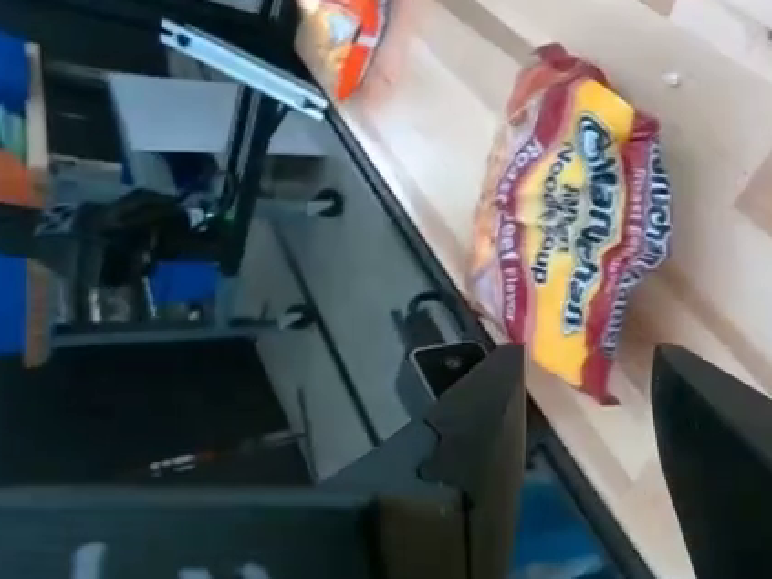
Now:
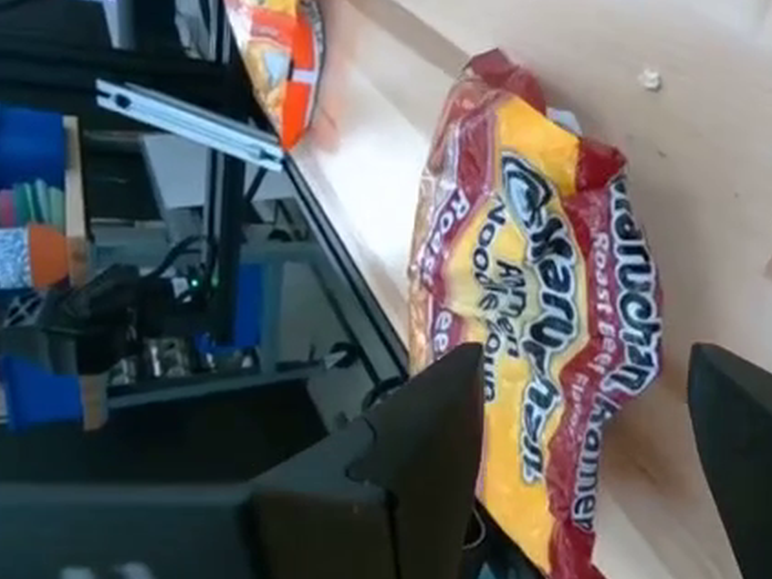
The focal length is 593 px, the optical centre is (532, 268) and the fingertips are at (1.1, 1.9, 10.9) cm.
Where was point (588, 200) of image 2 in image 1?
[635, 147]
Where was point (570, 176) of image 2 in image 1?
[626, 131]
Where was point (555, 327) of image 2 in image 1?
[597, 231]
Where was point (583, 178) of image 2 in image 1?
[635, 133]
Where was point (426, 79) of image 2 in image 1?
[489, 58]
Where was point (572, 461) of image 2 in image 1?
[606, 308]
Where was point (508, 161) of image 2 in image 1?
[585, 119]
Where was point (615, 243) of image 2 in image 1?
[649, 175]
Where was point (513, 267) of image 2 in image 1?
[575, 189]
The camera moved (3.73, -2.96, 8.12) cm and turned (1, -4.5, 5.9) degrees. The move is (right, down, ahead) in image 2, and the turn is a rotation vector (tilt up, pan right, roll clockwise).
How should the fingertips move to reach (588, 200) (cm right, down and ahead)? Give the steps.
Match in image 1: (635, 147)
Lens distortion: small
With the camera's turn undone = (635, 147) rotated by (-1, 4.5, -5.9) degrees = (670, 143)
Parallax in x = 670 - 588 = 82 px
Pixels from centre = 670 - 532 = 138 px
Depth = (focal length × move right - pixels from centre × move ahead) / parallax = (593 × 3.73 - 138 × 8.12) / 82 = (2211.89 - 1120.56) / 82 = 1091.33 / 82 = 13.3 cm
Right of the camera = (x - centre x) × depth / focal length = (588 - 532) × 13.3 / 593 = 1.3 cm
Down from the camera = (y - centre y) × depth / focal length = (200 - 268) × 13.3 / 593 = -1.5 cm
Offset = (right, down, depth) - fingertips = (1.3, -1.5, 13.3) - (1.1, 1.9, 10.9) = (0.2, -3.4, 2.4) cm
Between the fingers? no
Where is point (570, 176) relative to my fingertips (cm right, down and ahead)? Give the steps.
Match in image 1: (626, 131)
Lens distortion: small
With the camera's turn undone = (626, 131) rotated by (-1, 4.5, -5.9) degrees = (660, 128)
Parallax in x = 660 - 570 = 90 px
Pixels from centre = 660 - 532 = 128 px
Depth = (focal length × move right - pixels from centre × move ahead) / parallax = (593 × 3.73 - 128 × 8.12) / 90 = (2211.89 - 1039.36) / 90 = 1172.53 / 90 = 13.0 cm
Right of the camera = (x - centre x) × depth / focal length = (570 - 532) × 13.0 / 593 = 0.8 cm
Down from the camera = (y - centre y) × depth / focal length = (176 - 268) × 13.0 / 593 = -2.0 cm
Offset = (right, down, depth) - fingertips = (0.8, -2.0, 13.0) - (1.1, 1.9, 10.9) = (-0.3, -3.9, 2.1) cm
Between the fingers? no
